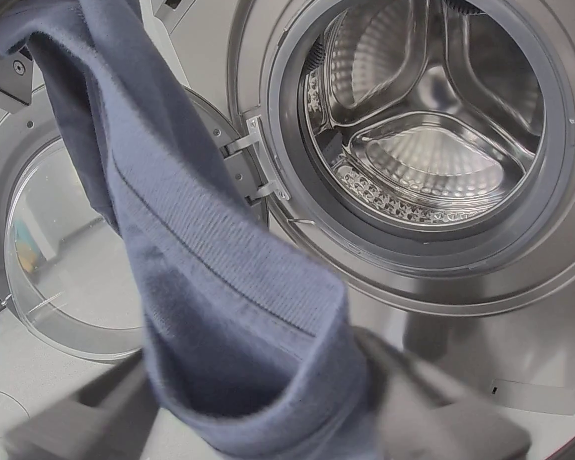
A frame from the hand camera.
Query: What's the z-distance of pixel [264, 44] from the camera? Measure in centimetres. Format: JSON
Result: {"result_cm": 25.3}
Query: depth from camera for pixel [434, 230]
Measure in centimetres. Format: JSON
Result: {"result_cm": 32.0}
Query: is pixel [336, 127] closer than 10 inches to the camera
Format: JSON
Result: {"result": false}
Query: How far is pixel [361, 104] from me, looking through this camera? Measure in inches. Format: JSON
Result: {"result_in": 20.1}
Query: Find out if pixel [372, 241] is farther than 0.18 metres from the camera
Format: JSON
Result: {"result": true}
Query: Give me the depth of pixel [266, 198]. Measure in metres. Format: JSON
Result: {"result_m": 0.404}
